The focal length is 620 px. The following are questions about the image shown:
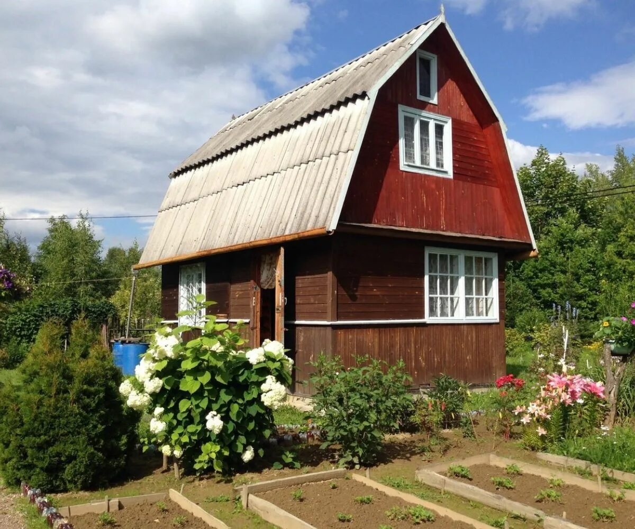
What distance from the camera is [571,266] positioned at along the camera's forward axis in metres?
23.1

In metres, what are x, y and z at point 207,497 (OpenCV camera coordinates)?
(-0.97, 2.06, 5.50)

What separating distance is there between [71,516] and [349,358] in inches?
220

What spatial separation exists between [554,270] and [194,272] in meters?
15.2

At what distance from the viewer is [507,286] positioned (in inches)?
933

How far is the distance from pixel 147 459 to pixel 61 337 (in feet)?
5.56

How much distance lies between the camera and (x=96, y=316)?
21547 mm

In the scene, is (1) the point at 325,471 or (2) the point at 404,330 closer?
(1) the point at 325,471

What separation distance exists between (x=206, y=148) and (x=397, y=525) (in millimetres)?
12083

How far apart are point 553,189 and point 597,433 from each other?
92.1ft

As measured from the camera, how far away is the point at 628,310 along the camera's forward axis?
65.1 feet

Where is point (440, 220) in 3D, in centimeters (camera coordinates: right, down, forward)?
(221, -79, 1120)

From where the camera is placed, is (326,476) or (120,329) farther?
(120,329)

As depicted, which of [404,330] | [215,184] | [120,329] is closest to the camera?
[404,330]

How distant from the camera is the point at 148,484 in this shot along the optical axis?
234 inches

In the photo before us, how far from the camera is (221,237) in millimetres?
12000

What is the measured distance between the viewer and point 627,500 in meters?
5.18

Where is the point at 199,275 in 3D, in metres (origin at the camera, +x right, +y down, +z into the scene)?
(-2.68, 0.25, 14.12)

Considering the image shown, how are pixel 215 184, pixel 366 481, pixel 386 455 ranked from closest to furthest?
1. pixel 366 481
2. pixel 386 455
3. pixel 215 184

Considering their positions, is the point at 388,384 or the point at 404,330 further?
the point at 404,330

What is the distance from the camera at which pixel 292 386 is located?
1078cm

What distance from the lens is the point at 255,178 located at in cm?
1186

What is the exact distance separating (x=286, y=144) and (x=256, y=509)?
7585 millimetres
